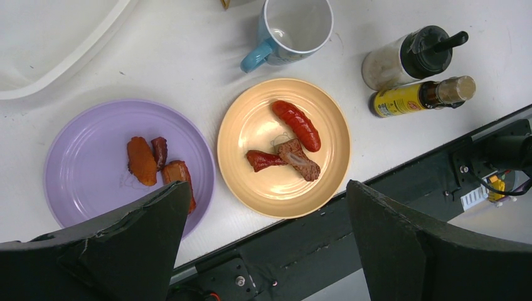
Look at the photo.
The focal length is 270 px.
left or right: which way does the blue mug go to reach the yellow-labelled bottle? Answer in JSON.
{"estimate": "right"}
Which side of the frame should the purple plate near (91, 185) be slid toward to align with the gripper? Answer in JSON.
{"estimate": "right"}
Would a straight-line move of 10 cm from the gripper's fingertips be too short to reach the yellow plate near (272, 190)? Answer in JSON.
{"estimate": true}
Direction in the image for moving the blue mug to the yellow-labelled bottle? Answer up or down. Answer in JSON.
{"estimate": "down"}
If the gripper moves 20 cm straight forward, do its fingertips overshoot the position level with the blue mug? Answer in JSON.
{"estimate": false}
